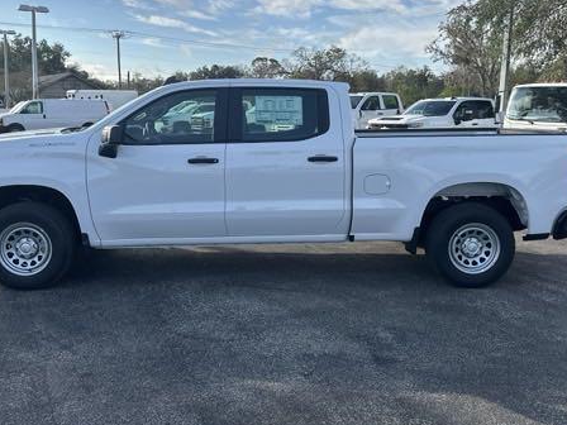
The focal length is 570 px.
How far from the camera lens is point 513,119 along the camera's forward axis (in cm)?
1269

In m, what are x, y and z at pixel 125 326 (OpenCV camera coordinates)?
(-1.25, 0.91, 4.56)

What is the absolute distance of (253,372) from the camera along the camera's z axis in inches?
152

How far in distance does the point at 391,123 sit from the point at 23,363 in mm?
14255

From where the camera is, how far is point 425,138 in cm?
528

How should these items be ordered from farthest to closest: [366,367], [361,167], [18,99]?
1. [18,99]
2. [361,167]
3. [366,367]

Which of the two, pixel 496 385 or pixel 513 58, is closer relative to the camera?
pixel 496 385

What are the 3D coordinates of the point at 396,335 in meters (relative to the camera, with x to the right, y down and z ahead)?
(0.87, 0.94, 4.44)

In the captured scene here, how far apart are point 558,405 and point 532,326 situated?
49.2 inches

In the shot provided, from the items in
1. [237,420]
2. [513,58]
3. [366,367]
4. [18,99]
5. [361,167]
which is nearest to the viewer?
[237,420]

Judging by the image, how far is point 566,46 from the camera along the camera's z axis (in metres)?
17.2

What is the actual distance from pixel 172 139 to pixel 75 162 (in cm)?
89

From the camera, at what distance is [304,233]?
210 inches

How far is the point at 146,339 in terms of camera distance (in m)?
4.32

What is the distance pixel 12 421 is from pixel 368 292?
3.21m

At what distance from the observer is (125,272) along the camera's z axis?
19.5 feet

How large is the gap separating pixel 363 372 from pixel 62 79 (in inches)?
2837

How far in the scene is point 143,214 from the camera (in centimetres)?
512

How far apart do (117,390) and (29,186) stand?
7.81ft

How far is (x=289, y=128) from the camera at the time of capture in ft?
17.1

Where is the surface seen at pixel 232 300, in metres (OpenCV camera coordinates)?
(-0.46, 0.78, 5.15)

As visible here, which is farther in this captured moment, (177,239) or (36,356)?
(177,239)

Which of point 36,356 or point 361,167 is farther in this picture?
point 361,167
